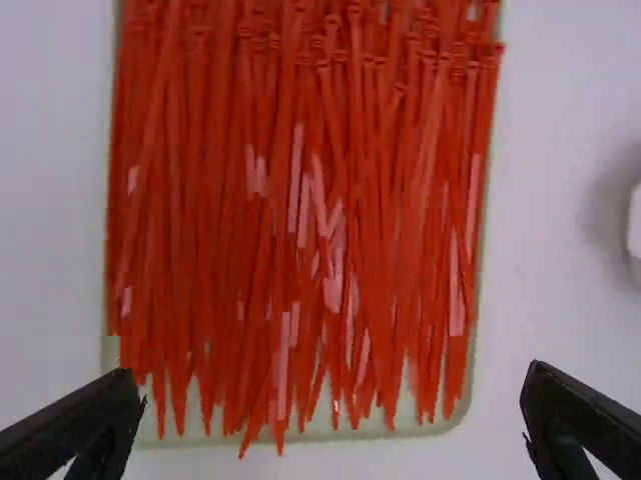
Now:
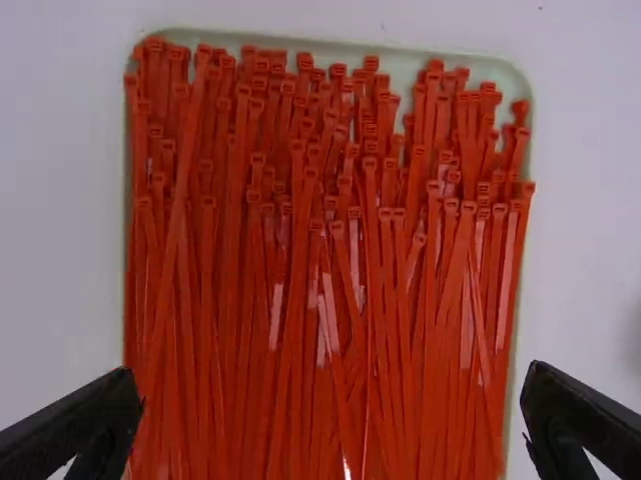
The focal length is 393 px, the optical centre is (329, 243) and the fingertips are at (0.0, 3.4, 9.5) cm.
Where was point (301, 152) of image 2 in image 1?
out of view
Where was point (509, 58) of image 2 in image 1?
out of view
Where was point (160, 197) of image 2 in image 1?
[152, 21]
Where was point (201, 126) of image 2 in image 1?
out of view
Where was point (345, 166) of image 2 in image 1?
[331, 7]
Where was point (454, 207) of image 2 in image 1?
[431, 61]
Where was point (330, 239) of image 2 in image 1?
[316, 78]
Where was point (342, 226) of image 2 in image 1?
[328, 67]
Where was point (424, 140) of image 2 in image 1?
out of view
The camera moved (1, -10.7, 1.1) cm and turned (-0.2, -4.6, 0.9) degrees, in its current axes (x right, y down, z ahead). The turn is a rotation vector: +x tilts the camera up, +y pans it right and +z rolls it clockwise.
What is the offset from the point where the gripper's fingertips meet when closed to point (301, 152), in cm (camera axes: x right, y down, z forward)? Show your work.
Match in image 1: out of view, so can't triangulate
Depth ≈ 23.9 cm
Right of the camera = (x - centre x) * depth / focal length = (301 - 329) * 23.9 / 393 = -1.7 cm
Down from the camera = (y - centre y) * depth / focal length = (152 - 243) * 23.9 / 393 = -5.5 cm
Offset = (right, down, depth) - fingertips = (-1.7, -5.5, 23.9) - (0.0, 3.4, 9.5) = (-1.7, -8.9, 14.4) cm
Would closing now pinch that exact spot? no
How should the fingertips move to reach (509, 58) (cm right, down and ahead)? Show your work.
Match in image 1: out of view, so can't triangulate
Depth ≈ 26.9 cm
Right of the camera ≈ 12.5 cm
Down from the camera ≈ -12.9 cm
Offset = (right, down, depth) - fingertips = (12.5, -12.9, 26.9) - (0.0, 3.4, 9.5) = (12.5, -16.3, 17.4) cm
Would closing now pinch that exact spot? no
